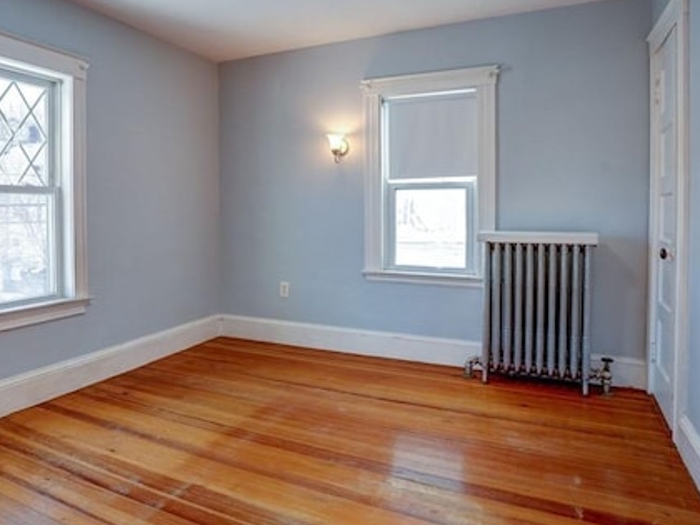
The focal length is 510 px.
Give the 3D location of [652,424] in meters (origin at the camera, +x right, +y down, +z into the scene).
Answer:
(1.55, 0.83, 3.02)

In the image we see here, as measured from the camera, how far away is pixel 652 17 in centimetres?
330

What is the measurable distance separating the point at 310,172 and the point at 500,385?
2102 mm

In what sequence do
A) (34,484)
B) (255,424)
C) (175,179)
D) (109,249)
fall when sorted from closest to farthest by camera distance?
(34,484)
(255,424)
(109,249)
(175,179)

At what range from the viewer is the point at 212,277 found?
450 centimetres

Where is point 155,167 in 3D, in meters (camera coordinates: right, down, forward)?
(-1.49, -0.73, 3.72)

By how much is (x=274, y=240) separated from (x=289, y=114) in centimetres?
108

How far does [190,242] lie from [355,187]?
1.45 meters

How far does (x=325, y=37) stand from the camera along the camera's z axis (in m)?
3.87

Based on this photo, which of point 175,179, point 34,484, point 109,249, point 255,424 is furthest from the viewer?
point 175,179

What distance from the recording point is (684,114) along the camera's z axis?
256 cm

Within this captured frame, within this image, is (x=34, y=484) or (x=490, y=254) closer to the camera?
(x=34, y=484)

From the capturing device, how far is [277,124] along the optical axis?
425 centimetres

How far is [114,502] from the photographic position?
1.98m

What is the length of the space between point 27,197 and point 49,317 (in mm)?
740

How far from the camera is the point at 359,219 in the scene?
4096 millimetres

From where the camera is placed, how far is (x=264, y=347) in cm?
428

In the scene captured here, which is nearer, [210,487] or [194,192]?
[210,487]

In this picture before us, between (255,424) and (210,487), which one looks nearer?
(210,487)

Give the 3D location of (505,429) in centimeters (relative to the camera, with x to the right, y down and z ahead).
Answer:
(79, 86, 290)

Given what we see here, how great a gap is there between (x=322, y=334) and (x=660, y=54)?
2.91 m

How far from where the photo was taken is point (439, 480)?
2.32 m

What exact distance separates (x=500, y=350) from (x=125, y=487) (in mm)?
2444
